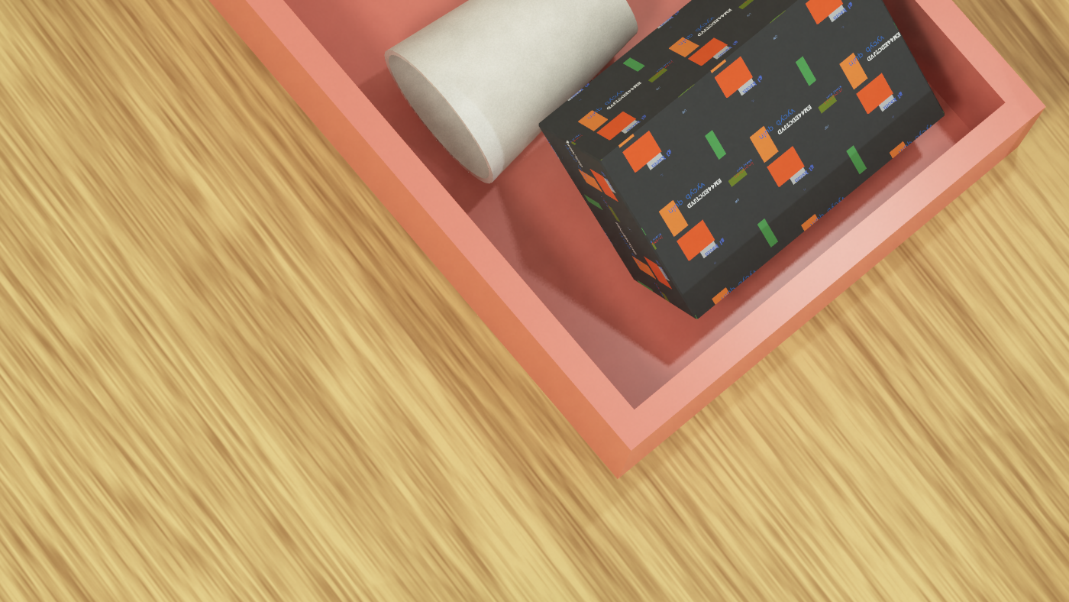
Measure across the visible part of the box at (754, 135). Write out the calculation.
Actual span ~ 11.9 cm
Edges: (663, 22), (820, 217)
Span in the image = sqrt((820 - 663)**2 + (217 - 22)**2) = 250 px
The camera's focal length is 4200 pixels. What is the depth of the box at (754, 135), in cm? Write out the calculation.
Depth = focal length * actual span / span in the image = 4200 * 11.9 / 250 = 199.9 cm
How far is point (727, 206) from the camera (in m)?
1.97
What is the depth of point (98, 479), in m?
2.00
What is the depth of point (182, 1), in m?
2.06
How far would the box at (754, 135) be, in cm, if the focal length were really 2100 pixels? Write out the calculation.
Depth = focal length * actual span / span in the image = 2100 * 11.9 / 250 = 100.0 cm
